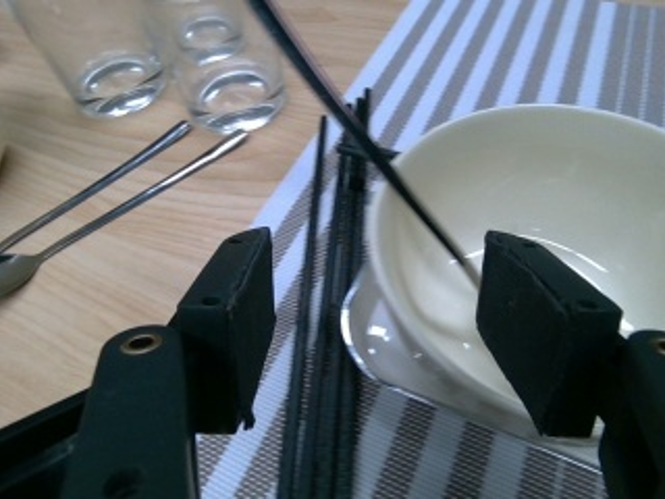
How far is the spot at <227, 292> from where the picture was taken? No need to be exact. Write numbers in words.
seventy-five millimetres

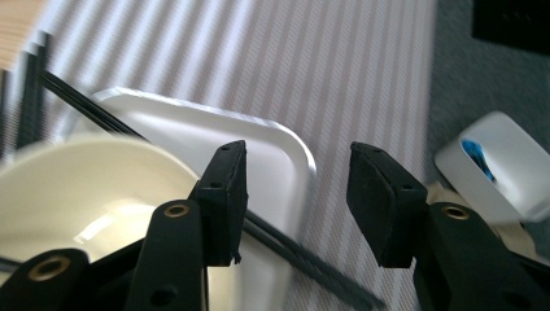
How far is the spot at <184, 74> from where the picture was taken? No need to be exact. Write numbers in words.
two hundred three millimetres

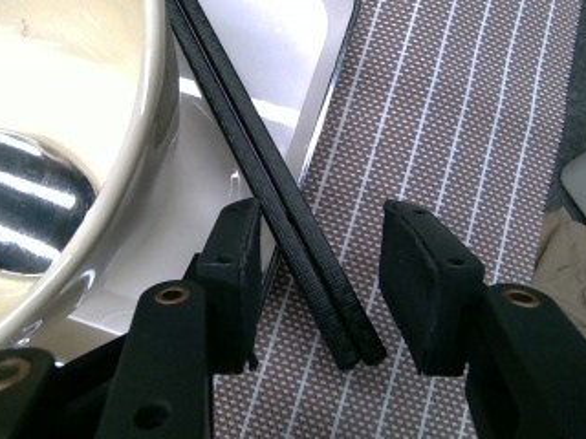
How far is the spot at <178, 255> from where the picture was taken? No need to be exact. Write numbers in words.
one hundred twenty-seven millimetres

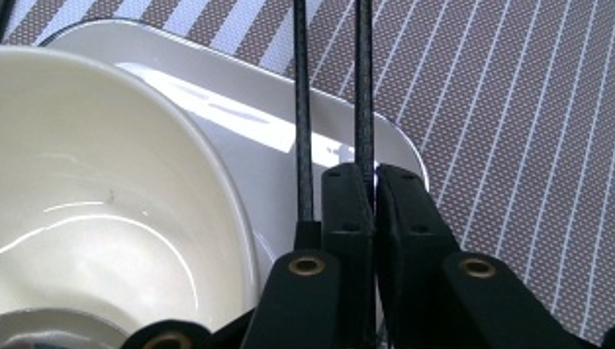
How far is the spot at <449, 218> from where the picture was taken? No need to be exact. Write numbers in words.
one hundred fifty-five millimetres

